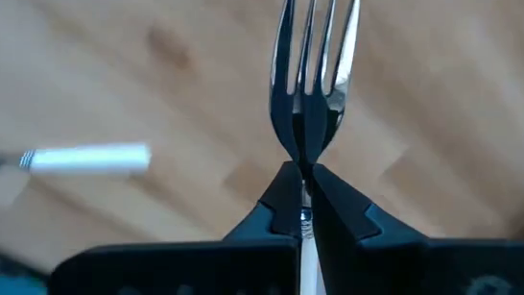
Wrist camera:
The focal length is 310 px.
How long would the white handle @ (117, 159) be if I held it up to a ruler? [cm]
9.5 cm
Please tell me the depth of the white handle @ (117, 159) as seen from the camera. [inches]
9.7 in
